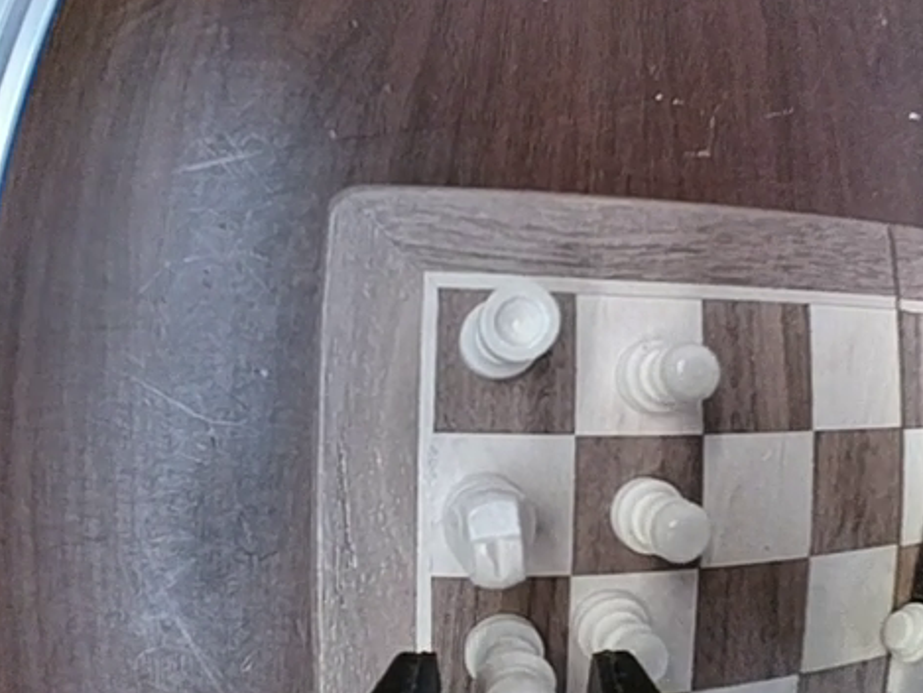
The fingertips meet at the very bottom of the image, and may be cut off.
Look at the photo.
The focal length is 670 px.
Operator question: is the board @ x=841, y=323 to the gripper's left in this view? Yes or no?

no

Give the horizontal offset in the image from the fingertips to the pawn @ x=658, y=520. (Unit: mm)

Around 26 mm right.

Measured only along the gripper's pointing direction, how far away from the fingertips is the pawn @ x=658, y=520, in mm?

It's 30 mm.

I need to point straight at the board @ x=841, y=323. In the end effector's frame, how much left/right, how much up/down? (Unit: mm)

You'd move 82 mm right and 27 mm up.

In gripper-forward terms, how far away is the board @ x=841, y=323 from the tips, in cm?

Around 7.7 cm forward.

